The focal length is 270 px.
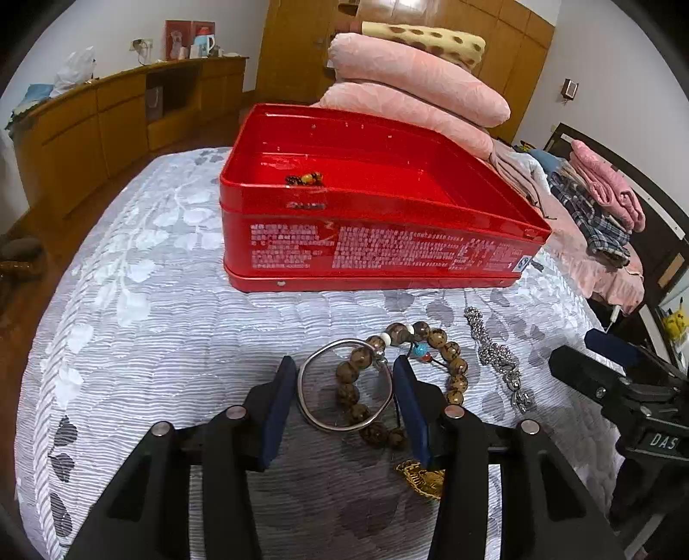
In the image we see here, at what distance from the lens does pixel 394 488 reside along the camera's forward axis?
0.093m

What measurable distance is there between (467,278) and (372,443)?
0.134 m

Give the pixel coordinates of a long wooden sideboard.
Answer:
[107, 116]

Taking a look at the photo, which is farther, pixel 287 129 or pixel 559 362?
pixel 287 129

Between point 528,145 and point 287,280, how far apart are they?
9.000ft

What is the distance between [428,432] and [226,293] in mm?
127

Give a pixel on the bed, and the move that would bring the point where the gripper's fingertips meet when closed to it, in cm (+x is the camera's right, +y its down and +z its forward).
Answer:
(149, 301), offset (-11.5, -3.0, -0.5)

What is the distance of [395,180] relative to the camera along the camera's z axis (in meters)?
0.300

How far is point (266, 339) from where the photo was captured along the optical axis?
5.16 inches

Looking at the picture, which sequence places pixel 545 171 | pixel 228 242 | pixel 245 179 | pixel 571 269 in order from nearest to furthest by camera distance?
pixel 228 242
pixel 245 179
pixel 571 269
pixel 545 171

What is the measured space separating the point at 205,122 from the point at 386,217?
2.310 m

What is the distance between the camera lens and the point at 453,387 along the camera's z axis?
12.8cm

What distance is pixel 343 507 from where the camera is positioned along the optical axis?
0.084 metres

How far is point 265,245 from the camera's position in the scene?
0.124m

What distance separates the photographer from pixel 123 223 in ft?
0.519

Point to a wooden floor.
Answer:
[17, 343]

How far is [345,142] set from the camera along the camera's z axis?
0.958 ft

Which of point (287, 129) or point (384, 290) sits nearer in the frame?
point (384, 290)

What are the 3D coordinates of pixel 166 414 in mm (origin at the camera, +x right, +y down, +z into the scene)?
(-81, 55, 91)

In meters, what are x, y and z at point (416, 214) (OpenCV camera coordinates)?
(0.036, -0.040, 0.128)
